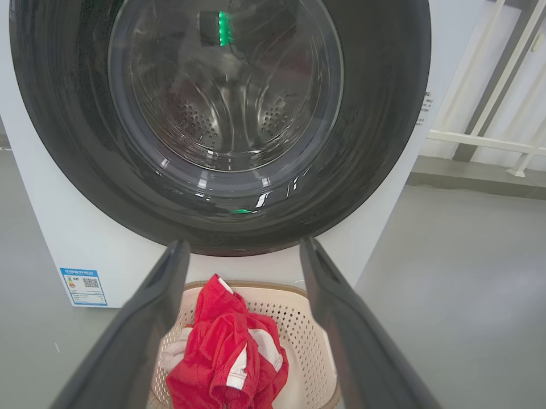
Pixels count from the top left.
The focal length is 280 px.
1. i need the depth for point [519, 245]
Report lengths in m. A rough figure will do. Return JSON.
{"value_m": 1.15}
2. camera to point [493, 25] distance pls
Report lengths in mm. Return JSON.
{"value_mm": 1331}
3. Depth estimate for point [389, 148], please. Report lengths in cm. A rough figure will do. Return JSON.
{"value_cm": 41}
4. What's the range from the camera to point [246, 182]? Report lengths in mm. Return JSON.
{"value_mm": 476}
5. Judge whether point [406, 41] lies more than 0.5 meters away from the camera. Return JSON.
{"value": false}
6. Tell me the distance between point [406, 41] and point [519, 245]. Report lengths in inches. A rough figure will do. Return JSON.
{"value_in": 48}
